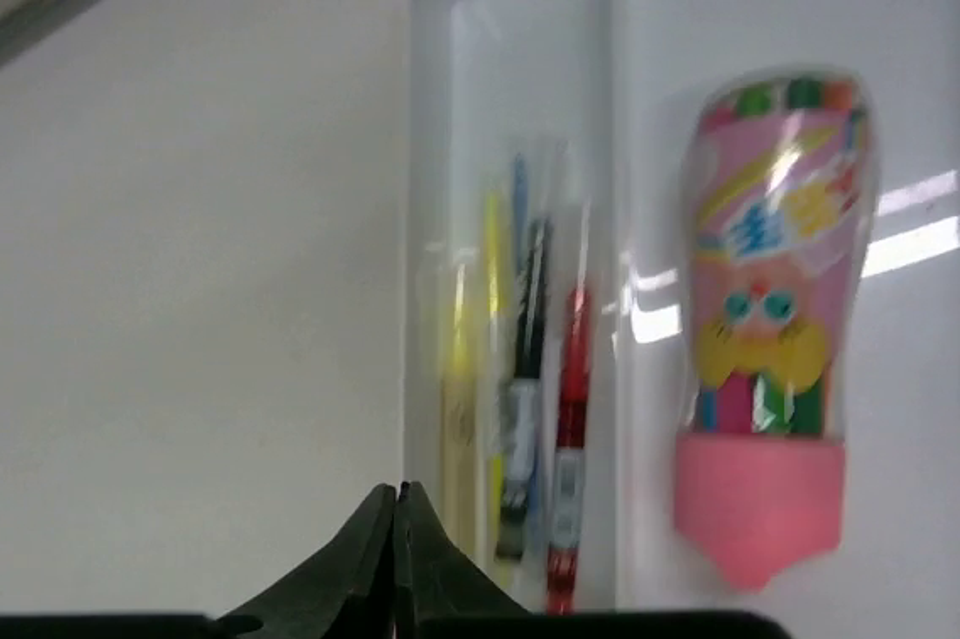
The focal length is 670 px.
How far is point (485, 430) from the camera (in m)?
0.237
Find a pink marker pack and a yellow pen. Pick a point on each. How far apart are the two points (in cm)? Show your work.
Pink marker pack: pixel (781, 161), depth ≈ 16.6 cm
Yellow pen: pixel (458, 328), depth ≈ 24.6 cm
Difference across the image ≈ 8.3 cm
Depth difference = 24.6 - 16.6 = 8.0 cm
Total distance = sqrt(difference across the image^2 + depth difference^2) = sqrt(8.3^2 + 8.0^2) = 11.5 cm
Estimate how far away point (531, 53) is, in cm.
24.1
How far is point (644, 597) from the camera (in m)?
0.210
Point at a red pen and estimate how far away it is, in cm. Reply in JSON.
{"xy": [567, 499], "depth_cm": 22.3}
